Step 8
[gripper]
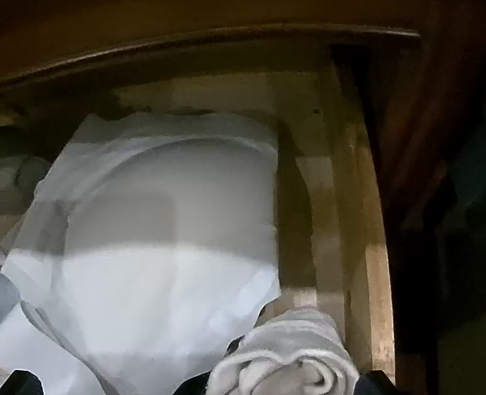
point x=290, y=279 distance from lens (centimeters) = 22.7
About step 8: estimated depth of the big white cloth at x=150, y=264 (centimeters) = 17.0
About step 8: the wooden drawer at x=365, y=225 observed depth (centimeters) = 16.7
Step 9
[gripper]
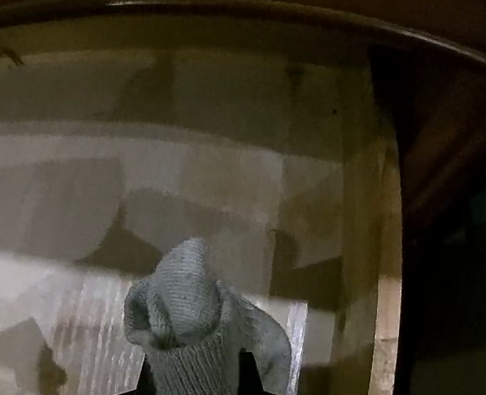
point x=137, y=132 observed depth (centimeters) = 25.1
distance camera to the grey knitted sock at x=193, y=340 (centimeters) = 9.2
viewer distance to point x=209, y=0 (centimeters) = 10.4
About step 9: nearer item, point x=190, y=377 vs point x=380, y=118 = point x=190, y=377
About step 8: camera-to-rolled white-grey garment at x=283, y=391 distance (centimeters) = 12.5
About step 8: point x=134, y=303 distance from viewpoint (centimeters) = 16.6
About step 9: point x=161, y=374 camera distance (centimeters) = 8.9
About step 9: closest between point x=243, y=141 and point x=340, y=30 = point x=340, y=30
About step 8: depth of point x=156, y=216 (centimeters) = 18.0
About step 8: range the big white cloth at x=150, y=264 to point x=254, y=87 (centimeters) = 17.6
